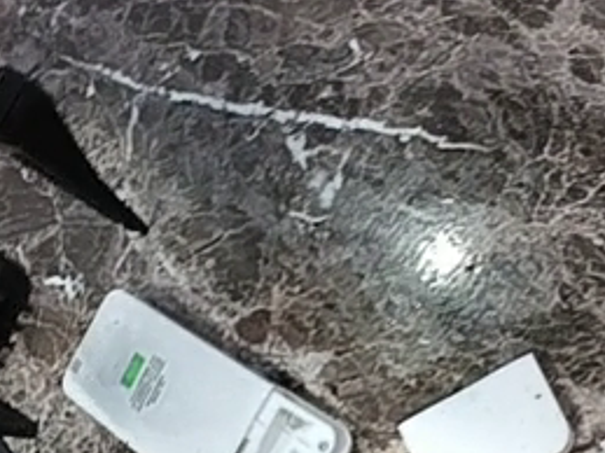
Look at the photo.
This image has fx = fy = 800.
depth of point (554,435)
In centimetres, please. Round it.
I'd estimate 25 cm.
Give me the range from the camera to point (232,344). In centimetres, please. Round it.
That's 34 cm.
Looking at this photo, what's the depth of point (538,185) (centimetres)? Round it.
Maybe 30 cm.
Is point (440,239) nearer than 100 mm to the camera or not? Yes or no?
no
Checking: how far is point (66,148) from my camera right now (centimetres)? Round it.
The camera is 27 cm from point (66,148).
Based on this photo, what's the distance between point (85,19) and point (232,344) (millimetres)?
250 mm
